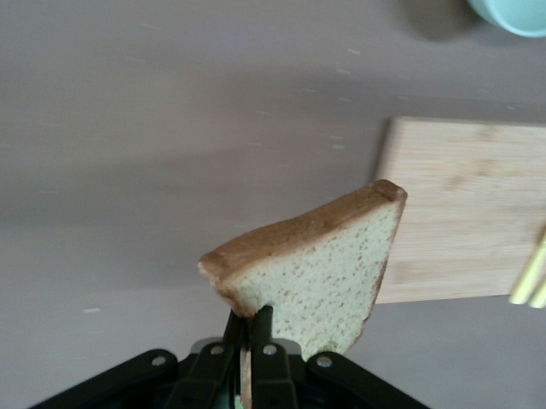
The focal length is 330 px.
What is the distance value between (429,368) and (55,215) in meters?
0.583

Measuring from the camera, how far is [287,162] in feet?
1.031

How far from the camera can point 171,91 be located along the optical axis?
0.869 feet

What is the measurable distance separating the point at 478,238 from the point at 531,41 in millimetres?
209

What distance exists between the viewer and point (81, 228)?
12.38 inches

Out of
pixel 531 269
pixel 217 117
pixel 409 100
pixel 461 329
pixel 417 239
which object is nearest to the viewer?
pixel 217 117

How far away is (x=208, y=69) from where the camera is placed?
26.1cm

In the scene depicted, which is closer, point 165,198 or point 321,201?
point 165,198

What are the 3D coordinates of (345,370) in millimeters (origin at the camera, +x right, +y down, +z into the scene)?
(22, 52, 104)

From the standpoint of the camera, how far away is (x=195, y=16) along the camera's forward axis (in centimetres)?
24.2

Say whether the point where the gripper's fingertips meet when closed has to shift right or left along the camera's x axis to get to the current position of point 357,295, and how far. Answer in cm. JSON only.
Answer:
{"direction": "right", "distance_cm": 6.1}

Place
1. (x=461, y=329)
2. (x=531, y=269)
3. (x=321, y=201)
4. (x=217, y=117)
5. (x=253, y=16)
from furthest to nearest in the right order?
(x=461, y=329), (x=531, y=269), (x=321, y=201), (x=217, y=117), (x=253, y=16)

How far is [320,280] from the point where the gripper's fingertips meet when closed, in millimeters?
40

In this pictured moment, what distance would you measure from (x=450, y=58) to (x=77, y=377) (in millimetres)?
554

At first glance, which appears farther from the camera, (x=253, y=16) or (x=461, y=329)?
(x=461, y=329)

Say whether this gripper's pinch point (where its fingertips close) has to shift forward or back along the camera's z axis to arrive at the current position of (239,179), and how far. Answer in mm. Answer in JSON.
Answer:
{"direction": "forward", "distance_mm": 151}

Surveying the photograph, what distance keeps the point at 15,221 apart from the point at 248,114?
0.235 m

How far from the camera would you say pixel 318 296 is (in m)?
0.176

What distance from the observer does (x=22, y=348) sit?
1.241 feet

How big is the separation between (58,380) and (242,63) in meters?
0.447

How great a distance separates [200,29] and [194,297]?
278 mm

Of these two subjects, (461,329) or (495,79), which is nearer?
(495,79)

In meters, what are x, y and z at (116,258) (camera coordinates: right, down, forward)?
(-0.163, 0.054, 0.338)

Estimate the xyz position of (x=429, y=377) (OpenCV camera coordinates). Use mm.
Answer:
(264, 293, 560)

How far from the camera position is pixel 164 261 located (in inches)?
13.73

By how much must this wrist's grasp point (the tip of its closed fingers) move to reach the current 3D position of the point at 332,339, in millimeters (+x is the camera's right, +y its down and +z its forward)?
(48, 27, 49)

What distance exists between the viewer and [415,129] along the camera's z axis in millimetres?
302
